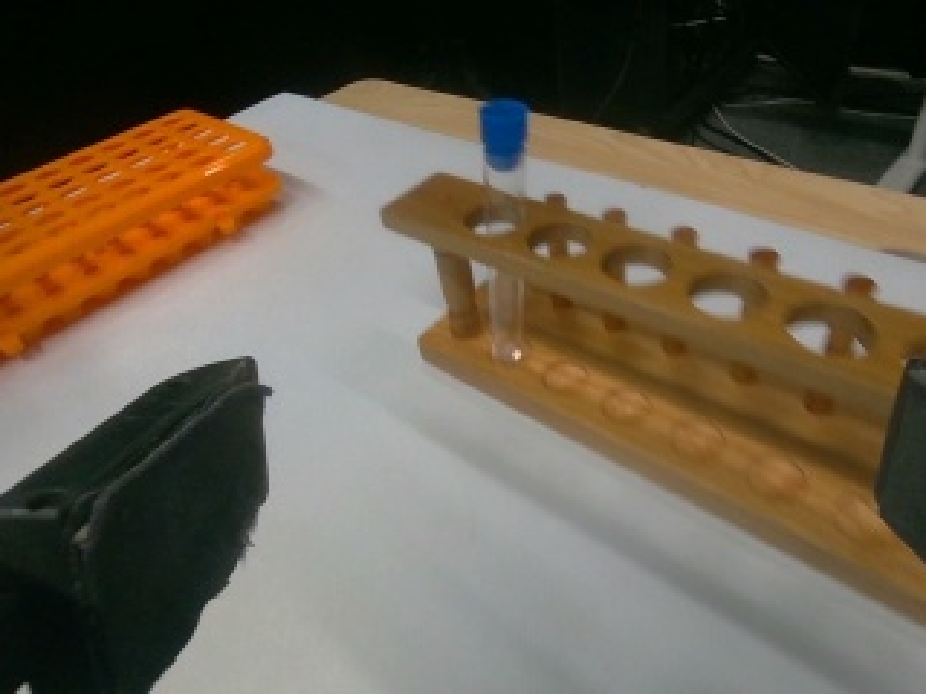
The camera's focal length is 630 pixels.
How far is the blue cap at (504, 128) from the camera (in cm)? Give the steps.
Actual span ≈ 2.2 cm
Edges: (504, 99), (504, 166)
Span in the image = 166 - 99 = 67 px
Distance from the camera = focal length * actual span / span in the image = 630 * 2.2 / 67 = 20.7 cm
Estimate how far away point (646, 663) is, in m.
0.194
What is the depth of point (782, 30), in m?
1.729
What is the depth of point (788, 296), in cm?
18.1
